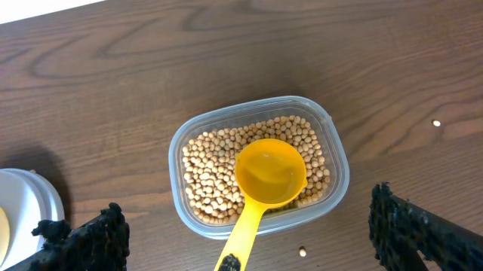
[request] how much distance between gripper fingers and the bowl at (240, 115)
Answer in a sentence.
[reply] The bowl at (240, 115) is 6.4 inches away.
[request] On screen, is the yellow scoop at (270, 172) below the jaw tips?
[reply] No.
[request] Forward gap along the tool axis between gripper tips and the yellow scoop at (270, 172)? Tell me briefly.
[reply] Roughly 4.9 inches.
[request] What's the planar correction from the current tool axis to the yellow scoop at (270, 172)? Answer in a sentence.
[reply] The in-plane displacement from the gripper axis to the yellow scoop at (270, 172) amounts to 1.1 inches right and 2.3 inches down.
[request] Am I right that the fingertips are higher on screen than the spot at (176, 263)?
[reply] Yes.
